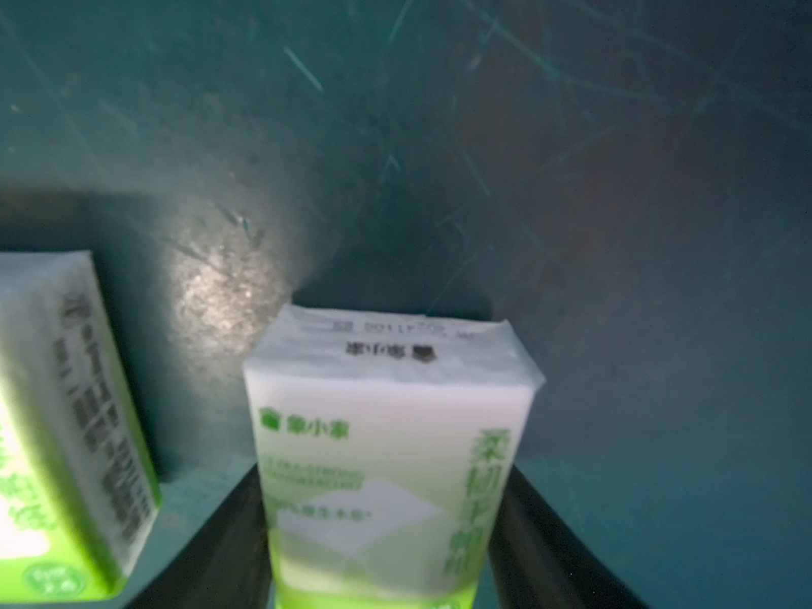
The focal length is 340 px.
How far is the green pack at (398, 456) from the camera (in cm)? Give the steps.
True span ≈ 5.1 cm
Edges: (257, 456), (514, 456)
Apparent span = 514 - 257 = 257 px
Depth = focal length · true span / apparent span = 340 · 5.1 / 257 = 6.7 cm
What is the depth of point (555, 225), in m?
0.078
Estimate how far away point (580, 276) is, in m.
0.083
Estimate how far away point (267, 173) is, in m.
0.073
